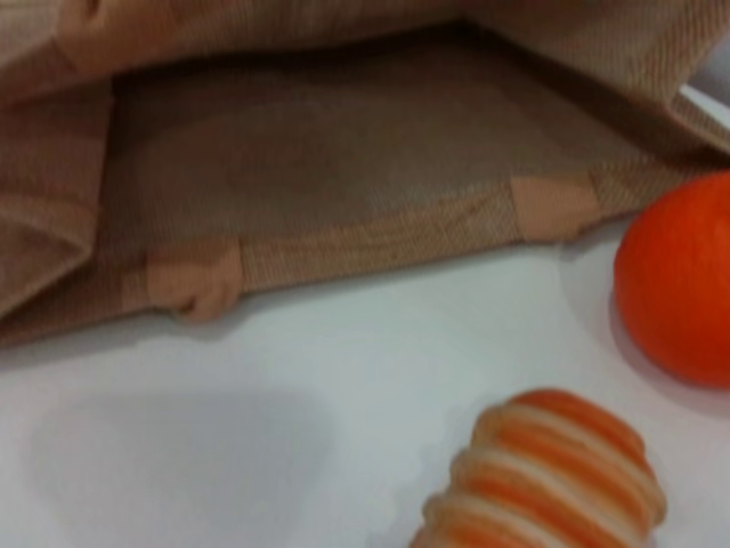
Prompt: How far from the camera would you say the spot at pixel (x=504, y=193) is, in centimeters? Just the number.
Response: 29.9

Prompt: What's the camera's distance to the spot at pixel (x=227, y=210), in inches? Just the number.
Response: 11.4

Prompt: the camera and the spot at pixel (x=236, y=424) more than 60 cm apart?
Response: no

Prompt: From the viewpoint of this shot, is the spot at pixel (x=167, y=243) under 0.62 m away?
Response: yes

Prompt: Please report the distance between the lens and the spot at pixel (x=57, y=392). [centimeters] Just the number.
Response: 24.5

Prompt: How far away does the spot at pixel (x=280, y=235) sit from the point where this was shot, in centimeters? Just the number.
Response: 28.2

